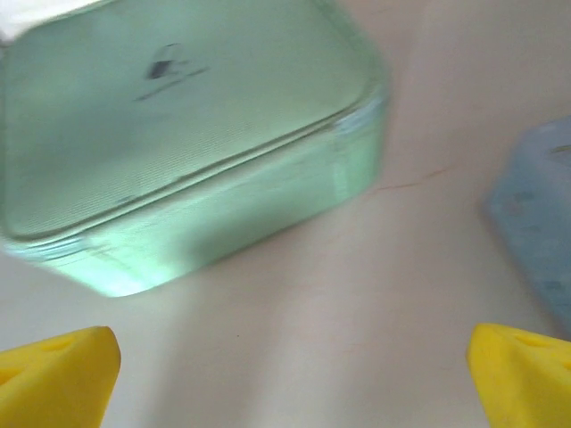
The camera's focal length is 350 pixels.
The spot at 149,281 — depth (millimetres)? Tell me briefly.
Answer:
The camera is separated from the spot at 149,281 by 252 millimetres.
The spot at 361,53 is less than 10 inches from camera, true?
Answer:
yep
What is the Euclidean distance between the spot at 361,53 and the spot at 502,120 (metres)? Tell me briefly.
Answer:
Between the spot at 361,53 and the spot at 502,120, the distance is 0.149 metres.
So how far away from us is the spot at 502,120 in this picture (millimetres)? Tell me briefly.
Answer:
Seen from the camera, the spot at 502,120 lies at a depth of 285 millimetres.
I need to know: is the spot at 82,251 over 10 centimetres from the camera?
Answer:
yep
